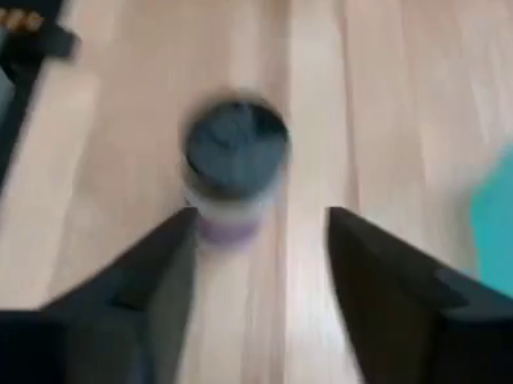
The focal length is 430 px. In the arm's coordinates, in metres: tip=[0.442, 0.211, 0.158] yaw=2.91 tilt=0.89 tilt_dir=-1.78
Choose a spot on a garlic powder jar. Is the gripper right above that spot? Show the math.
Garlic powder jar: at (236, 168)
Where the gripper would land: (246, 321)
Error right in the image ≈ -0.006 m
Error up in the image ≈ 0.040 m
Image right, in the arm's axes = (cos(yaw), sin(yaw)) = (cos(2.91), sin(2.91)) = (-0.973, 0.230)
Image up, in the arm's axes = (-sin(yaw), cos(yaw)) = (-0.230, -0.973)
Move = error right × image right + error up × image up = -0.006 × (-0.973, 0.230) + 0.040 × (-0.230, -0.973) = (-0.003, -0.040) m
New position = tip + move = (0.442, 0.211) + (-0.003, -0.040) = (0.439, 0.171) m
Distance to move = √((-0.003)² + (-0.040)²) = 0.040 m
Lined up (within 0.02 m)? 0.040 ≥ 0.02, so no
